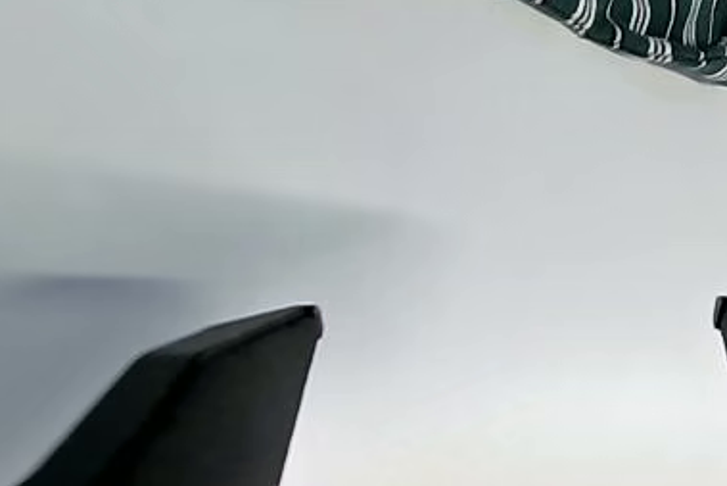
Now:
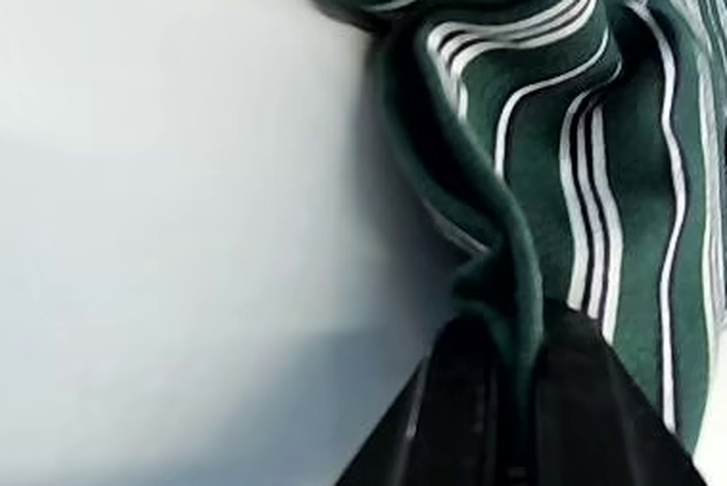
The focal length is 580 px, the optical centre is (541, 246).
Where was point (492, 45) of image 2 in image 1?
out of view
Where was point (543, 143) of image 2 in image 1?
moved
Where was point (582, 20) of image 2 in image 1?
out of view
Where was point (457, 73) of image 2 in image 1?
out of view
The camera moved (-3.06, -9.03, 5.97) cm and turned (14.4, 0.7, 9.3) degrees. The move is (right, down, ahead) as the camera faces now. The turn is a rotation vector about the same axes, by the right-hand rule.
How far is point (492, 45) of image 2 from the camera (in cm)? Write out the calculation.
Match in image 1: out of view, so can't triangulate
Estimated depth ≈ 10.9 cm
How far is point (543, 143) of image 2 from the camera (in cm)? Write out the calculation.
Match in image 1: it moved, so can't triangulate
Estimated depth ≈ 11.5 cm
